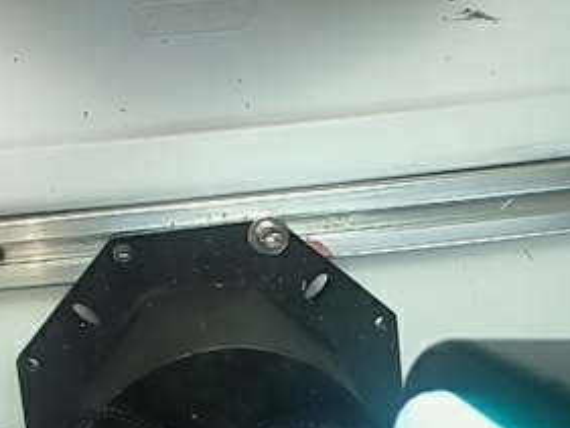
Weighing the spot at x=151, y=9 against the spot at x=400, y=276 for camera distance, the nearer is the spot at x=151, y=9.
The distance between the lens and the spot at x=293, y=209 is 28 centimetres.
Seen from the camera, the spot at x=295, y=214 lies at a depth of 28 centimetres.
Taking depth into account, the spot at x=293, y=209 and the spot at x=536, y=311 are 12 centimetres apart.
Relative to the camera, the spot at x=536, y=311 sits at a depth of 32 centimetres.
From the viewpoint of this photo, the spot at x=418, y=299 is 30 centimetres away.
